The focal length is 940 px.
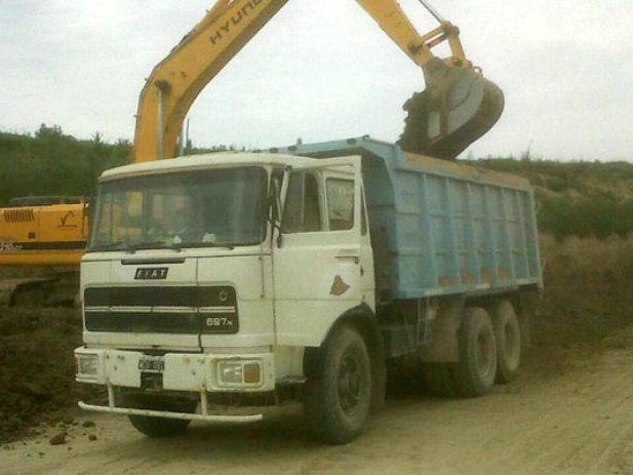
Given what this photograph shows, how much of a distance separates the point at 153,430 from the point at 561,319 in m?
12.3

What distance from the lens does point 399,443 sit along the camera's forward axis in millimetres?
8682

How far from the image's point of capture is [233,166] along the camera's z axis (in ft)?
26.5

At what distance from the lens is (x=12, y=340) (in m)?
13.1

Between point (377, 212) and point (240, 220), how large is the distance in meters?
2.12

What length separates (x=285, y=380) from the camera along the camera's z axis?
313 inches

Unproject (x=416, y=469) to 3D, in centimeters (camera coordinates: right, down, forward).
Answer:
(81, 189, 765)

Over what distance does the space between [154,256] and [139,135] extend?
4.77 metres

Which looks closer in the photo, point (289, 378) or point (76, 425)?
point (289, 378)

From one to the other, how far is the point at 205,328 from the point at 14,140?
25402 mm

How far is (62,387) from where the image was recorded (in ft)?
37.7

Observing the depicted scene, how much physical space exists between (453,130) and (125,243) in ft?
16.9

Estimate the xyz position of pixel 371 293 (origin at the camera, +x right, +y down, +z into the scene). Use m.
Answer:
(0.53, 0.53, 8.89)

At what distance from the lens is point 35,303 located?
17.1 meters

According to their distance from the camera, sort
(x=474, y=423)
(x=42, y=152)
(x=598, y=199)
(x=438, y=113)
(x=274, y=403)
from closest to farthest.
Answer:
1. (x=274, y=403)
2. (x=474, y=423)
3. (x=438, y=113)
4. (x=42, y=152)
5. (x=598, y=199)

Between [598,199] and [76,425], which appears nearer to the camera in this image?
[76,425]

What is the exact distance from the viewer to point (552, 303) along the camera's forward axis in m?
20.7

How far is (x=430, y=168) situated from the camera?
1045 centimetres

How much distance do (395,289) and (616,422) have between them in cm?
259

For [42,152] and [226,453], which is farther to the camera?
[42,152]

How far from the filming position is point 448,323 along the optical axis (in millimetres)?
10895

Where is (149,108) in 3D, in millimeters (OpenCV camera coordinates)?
(-2247, -1737, 12595)

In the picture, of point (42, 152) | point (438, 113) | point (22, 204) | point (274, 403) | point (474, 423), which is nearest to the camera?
point (274, 403)
